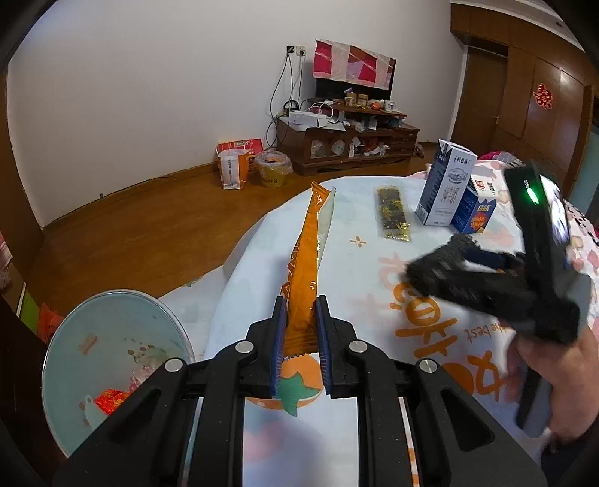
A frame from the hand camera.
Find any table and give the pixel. x=374, y=262
